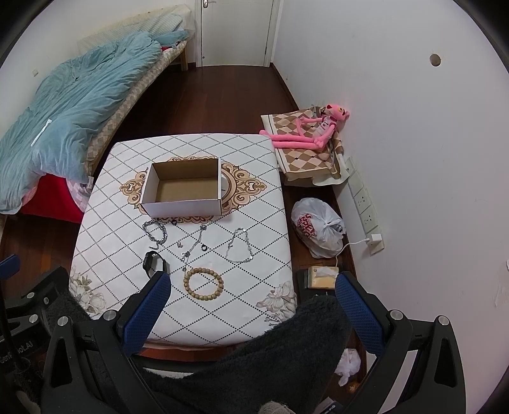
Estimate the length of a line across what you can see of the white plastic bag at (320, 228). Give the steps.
True span ≈ 30.9 cm
Edge pixels: (301, 199), (337, 253)
Apparent span = √((337 − 301)² + (253 − 199)²) = 65 px
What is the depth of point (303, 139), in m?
0.941
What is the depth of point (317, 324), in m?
0.314
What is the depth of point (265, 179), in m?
0.529
